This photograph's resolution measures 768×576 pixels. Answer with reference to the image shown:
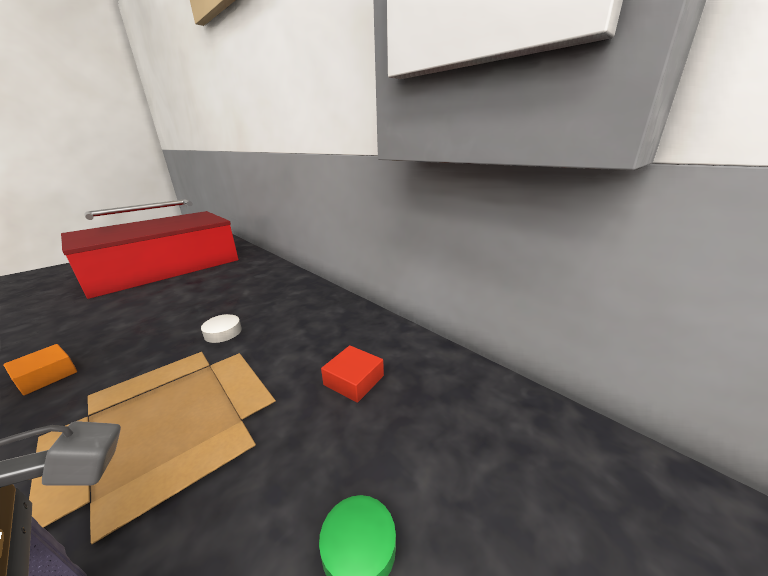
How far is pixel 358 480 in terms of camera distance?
35.3cm

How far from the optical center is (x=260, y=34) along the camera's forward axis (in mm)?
757

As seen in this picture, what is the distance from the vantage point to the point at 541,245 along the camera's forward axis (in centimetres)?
43.6

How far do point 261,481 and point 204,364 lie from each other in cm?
26.3

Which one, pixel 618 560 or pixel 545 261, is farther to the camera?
pixel 545 261

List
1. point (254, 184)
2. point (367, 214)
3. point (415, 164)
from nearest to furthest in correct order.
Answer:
point (415, 164) < point (367, 214) < point (254, 184)

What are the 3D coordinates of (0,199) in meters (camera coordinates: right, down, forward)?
(-1.807, -0.417, 1.461)

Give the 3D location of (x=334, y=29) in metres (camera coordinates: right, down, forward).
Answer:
(-0.093, -0.486, 0.583)

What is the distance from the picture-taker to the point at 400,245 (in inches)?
25.14

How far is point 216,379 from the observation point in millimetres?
504

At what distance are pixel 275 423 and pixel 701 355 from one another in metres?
0.52

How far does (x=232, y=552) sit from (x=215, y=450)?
122 millimetres

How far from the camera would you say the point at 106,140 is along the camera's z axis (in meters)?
1.65

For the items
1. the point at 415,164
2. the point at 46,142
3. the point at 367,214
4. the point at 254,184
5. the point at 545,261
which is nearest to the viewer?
the point at 545,261

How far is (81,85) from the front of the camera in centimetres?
152.9

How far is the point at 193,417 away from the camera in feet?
1.43

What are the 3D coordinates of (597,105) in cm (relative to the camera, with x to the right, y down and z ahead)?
(19.0, -16.2, 27.5)

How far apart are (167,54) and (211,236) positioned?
924mm

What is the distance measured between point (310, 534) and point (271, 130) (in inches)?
35.89

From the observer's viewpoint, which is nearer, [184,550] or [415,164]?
[184,550]

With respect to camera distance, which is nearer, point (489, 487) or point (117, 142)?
point (489, 487)

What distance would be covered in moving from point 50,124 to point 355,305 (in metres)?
1.92

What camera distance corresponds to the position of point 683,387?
36.9 centimetres
